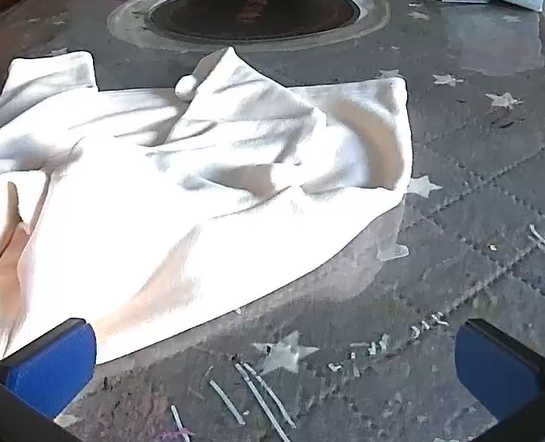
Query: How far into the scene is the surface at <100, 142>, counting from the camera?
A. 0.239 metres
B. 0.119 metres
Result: A
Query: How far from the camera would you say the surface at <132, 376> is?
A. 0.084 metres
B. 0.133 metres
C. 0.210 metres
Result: C
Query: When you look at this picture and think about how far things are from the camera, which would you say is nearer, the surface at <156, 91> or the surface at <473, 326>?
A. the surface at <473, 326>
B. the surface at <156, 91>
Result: A
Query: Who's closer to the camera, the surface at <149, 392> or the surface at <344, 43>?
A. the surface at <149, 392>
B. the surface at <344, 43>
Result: A
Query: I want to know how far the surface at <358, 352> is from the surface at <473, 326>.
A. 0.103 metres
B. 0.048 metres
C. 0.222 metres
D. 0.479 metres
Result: A
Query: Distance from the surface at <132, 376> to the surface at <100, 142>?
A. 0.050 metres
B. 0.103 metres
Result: B
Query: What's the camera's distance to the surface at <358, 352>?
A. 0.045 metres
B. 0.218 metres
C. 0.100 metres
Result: B
